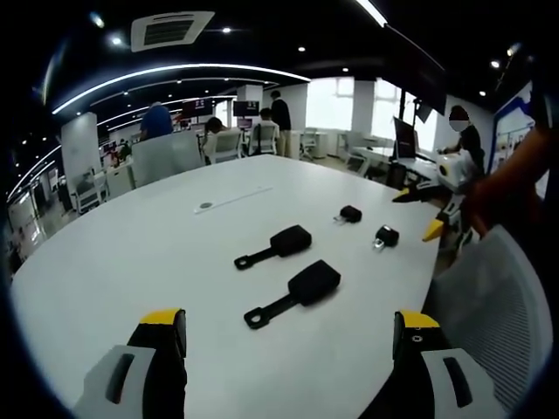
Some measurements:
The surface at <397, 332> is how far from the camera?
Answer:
79 mm
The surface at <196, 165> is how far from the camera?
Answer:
1019 mm
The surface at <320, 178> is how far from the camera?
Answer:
770 mm
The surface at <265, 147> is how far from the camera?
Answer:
2824 mm
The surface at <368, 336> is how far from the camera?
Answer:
202 mm
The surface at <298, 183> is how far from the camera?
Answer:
698 mm
